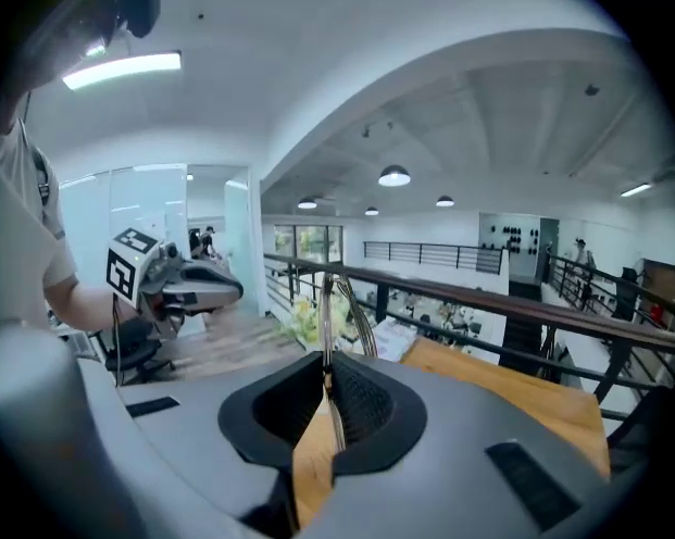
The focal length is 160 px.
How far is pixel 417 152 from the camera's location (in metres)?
3.806

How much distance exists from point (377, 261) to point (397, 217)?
2.398 meters

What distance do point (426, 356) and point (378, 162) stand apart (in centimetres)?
535.8

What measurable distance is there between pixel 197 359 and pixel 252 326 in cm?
94.3

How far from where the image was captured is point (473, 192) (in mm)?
4601

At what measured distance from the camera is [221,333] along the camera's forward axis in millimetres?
2037

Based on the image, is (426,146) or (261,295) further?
(426,146)

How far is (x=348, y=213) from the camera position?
575.8 centimetres

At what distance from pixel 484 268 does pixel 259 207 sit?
24.371 feet

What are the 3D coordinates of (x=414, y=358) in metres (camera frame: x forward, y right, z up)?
(0.583, 0.312, -0.355)

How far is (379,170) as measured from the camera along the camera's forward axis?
4.873 metres

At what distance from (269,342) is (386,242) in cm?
715.5

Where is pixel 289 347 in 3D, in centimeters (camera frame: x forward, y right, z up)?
(192.0, -60.0, -98.6)

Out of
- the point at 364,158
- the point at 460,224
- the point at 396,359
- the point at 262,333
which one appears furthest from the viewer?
the point at 460,224

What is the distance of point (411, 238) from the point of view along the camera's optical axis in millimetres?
6971

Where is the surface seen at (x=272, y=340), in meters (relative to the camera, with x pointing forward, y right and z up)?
(2.019, -0.872, -0.960)

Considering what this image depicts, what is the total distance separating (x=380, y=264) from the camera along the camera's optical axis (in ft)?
27.236

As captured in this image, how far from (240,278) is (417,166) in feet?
19.762

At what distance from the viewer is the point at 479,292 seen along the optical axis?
0.634m

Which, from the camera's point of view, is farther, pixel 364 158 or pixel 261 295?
pixel 364 158

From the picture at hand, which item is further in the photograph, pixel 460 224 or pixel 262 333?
pixel 460 224

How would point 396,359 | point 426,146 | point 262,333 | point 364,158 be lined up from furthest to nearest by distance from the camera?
point 364,158 → point 426,146 → point 262,333 → point 396,359

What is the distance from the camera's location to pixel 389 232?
7671 millimetres
